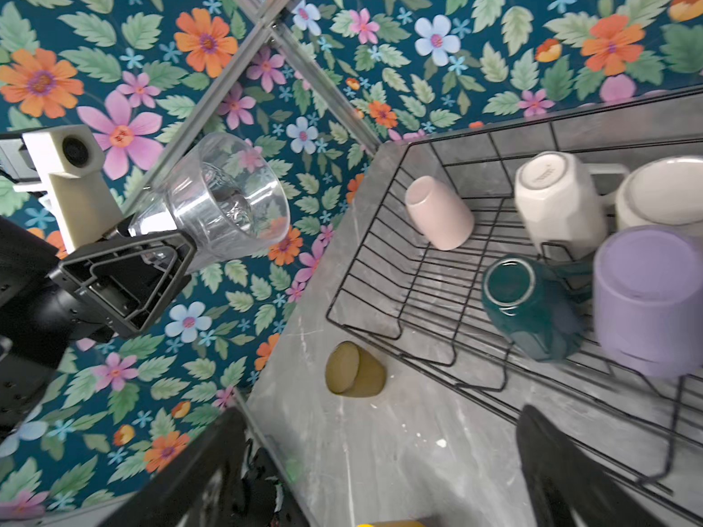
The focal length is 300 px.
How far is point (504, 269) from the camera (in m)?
0.296
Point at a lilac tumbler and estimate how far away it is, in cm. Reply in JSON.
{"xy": [655, 301], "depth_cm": 20.1}
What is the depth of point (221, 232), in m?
0.208
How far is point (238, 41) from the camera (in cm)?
65.8
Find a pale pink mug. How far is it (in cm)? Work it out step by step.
Pixel: (439, 211)
Endpoints: (411, 182), (464, 242)
Apparent span = √((464 - 411)² + (242 - 182)²) = 80 px
Physical span ≈ 12.5 cm
Depth = focal length · physical span / apparent span = 300 · 12.5 / 80 = 46.9 cm
